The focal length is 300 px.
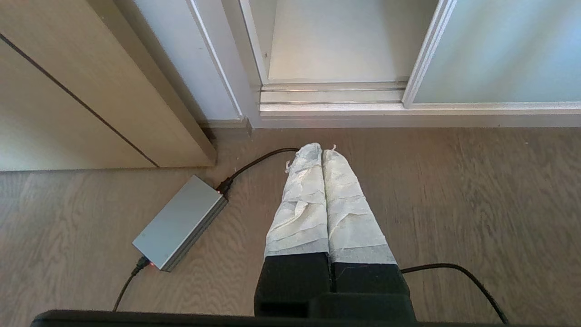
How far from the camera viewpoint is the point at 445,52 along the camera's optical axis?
23.13 inches

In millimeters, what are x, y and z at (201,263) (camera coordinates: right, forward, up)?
(-210, 684, -225)

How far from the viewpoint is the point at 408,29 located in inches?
33.37

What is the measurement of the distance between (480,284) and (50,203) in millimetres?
1089

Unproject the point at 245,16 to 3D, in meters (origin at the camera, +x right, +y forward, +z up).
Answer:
(-0.100, 0.631, 0.322)

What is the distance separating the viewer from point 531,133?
76.8 centimetres

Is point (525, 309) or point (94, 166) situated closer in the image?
point (525, 309)

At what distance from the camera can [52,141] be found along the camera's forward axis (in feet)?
2.14

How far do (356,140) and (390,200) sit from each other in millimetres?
185

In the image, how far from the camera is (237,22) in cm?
58.5

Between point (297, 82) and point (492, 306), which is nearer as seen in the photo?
point (492, 306)

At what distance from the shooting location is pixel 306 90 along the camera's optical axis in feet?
2.61

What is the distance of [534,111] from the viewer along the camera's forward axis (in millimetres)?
728

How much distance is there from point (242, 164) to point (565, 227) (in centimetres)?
77.7

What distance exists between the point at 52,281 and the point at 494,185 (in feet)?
3.61

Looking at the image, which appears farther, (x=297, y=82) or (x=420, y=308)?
(x=297, y=82)

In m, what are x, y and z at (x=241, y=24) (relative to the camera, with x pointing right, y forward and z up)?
(-0.105, 0.618, 0.297)

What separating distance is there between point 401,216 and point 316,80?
0.41 m

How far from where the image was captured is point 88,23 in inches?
14.53

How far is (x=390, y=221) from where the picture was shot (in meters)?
0.70

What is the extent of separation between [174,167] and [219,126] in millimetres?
168
